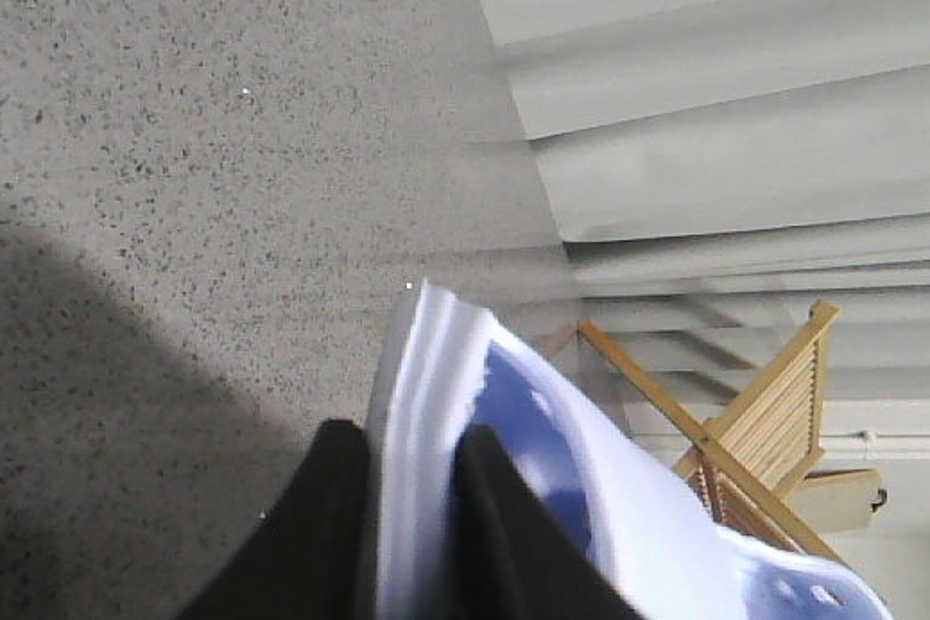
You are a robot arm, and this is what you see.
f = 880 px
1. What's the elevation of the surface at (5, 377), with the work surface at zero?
It's 0 mm up.
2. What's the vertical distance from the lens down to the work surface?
It's 174 mm up.
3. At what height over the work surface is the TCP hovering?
The drop is 131 mm.
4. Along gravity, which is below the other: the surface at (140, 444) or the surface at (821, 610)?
The surface at (140, 444) is lower.
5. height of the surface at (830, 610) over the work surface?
Its height is 196 mm.
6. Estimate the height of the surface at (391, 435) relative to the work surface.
It's 135 mm up.
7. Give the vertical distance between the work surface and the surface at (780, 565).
Its height is 181 mm.
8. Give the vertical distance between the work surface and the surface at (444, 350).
It's 139 mm up.
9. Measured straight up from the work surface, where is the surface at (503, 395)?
It's 137 mm up.
